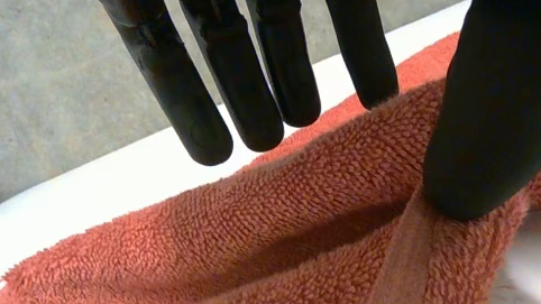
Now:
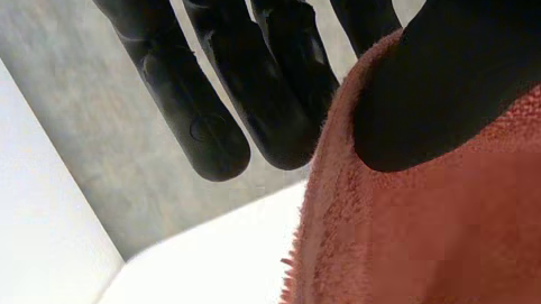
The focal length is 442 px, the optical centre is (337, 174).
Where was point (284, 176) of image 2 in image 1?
hidden
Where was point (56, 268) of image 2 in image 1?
out of view
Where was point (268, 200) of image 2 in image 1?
[165, 132]
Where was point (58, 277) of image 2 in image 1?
out of view
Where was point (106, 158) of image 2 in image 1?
out of view
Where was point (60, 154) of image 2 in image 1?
out of view
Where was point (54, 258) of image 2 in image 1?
out of view
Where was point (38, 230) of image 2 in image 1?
out of view
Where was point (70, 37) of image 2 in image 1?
out of view
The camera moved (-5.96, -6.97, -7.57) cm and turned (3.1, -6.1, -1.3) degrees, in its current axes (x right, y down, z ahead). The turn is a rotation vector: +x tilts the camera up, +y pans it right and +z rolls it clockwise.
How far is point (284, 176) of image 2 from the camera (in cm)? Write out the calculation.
Match in image 1: hidden, so can't triangulate
Depth ≈ 72.2 cm
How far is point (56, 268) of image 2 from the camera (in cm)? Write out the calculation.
Match in image 1: out of view, so can't triangulate
Depth ≈ 53.9 cm
